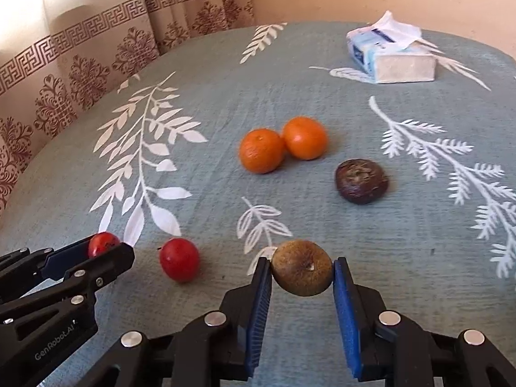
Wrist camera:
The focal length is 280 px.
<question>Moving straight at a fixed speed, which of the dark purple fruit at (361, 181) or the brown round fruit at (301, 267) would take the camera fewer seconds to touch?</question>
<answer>The brown round fruit.</answer>
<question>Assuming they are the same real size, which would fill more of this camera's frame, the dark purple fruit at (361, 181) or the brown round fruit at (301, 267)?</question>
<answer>The brown round fruit.</answer>
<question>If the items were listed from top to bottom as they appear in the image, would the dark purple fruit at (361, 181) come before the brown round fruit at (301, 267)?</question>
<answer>Yes.</answer>
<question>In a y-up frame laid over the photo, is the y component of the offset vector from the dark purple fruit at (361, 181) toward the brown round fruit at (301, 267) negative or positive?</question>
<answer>Negative.</answer>
